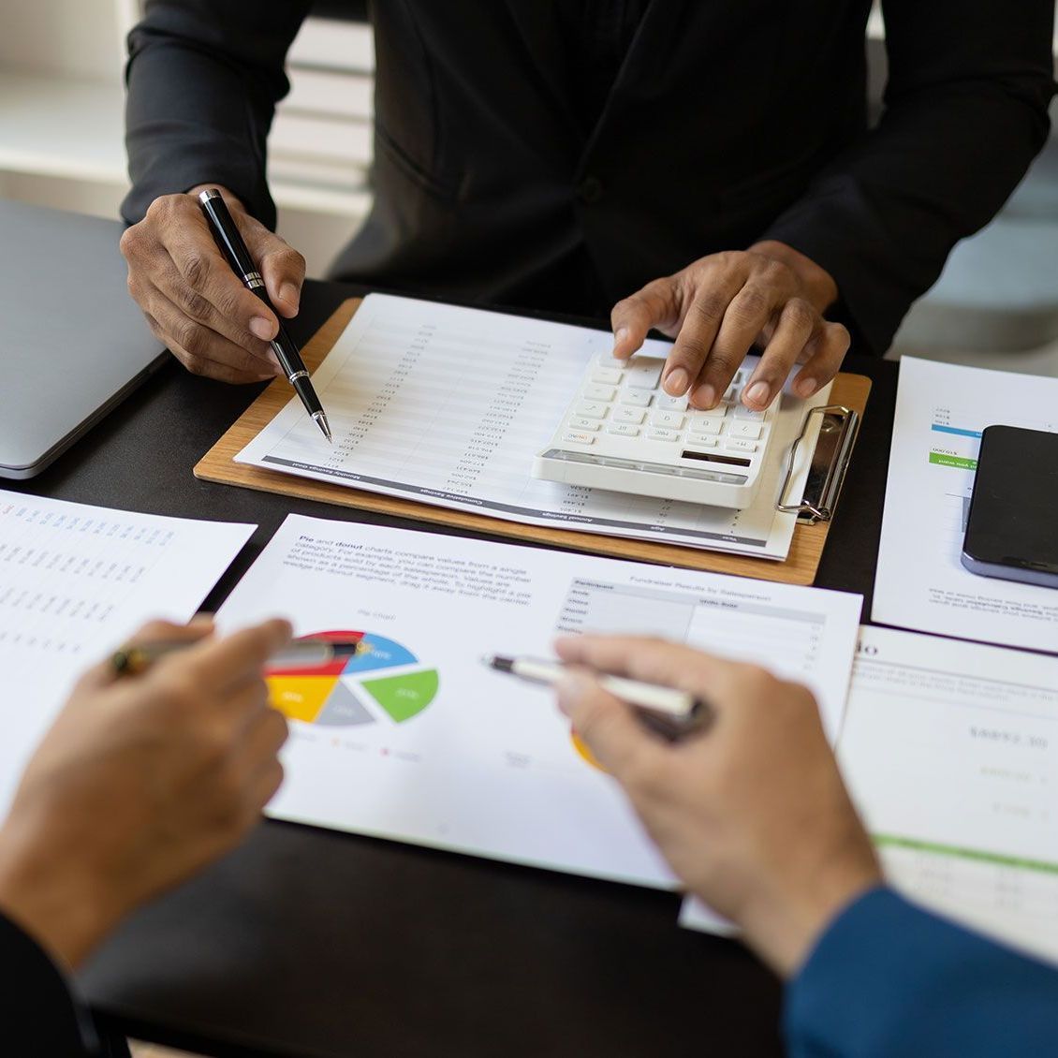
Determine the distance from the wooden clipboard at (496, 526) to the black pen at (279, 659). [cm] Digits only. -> 16.7
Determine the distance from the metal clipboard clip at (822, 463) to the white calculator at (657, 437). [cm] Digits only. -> 9.2
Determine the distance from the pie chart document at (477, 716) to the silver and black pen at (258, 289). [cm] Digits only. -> 31.4
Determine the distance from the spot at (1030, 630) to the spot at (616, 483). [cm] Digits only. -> 20.5
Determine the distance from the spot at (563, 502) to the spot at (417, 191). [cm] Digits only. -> 42.7
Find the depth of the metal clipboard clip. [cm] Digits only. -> 88.4
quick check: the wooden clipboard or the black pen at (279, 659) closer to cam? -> black pen
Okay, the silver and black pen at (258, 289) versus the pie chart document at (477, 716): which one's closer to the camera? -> pie chart document
